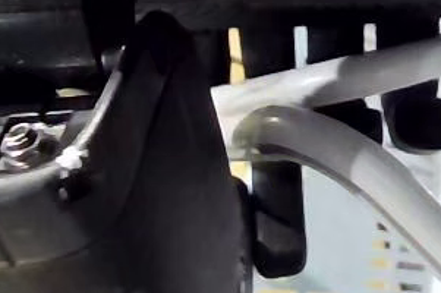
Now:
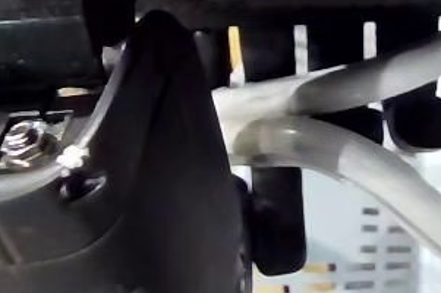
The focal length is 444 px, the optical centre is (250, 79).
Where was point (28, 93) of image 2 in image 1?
on the gripper
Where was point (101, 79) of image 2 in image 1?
on the gripper
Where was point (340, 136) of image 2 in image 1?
moved
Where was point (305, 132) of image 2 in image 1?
moved
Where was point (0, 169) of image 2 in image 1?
on the gripper
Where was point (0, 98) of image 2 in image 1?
on the gripper
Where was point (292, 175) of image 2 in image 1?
on the gripper
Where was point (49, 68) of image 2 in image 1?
on the gripper
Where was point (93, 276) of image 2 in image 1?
on the gripper
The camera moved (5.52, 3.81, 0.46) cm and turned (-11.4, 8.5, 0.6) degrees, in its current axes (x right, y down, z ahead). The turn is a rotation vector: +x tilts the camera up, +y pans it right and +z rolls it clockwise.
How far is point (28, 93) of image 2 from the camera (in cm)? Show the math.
Same point in image 1: it moves with the camera, so can't triangulate
Depth ~ 6.4 cm
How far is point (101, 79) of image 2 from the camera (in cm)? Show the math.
Same point in image 1: it moves with the camera, so can't triangulate
Depth ~ 6.3 cm
